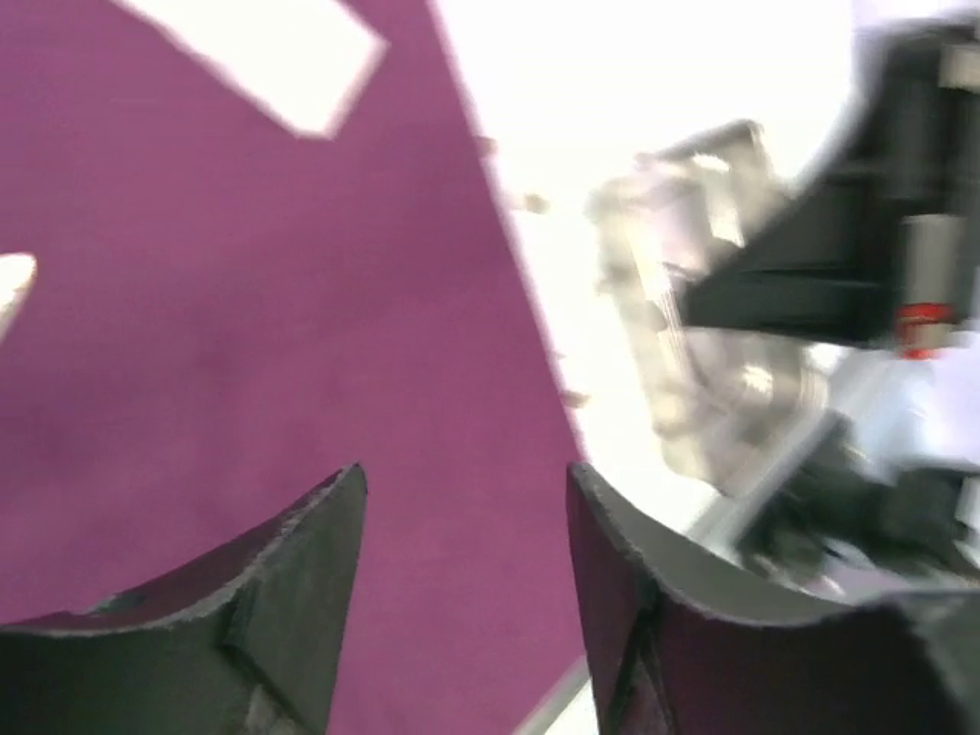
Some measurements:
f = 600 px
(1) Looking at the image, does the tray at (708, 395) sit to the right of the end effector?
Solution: yes
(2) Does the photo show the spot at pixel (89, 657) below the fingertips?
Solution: Yes.
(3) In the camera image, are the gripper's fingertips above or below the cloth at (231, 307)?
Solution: Below.
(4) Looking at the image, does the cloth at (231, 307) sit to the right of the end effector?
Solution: no
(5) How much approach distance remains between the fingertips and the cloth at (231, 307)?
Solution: Approx. 11.1 centimetres.
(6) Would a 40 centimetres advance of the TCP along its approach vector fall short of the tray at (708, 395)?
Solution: no
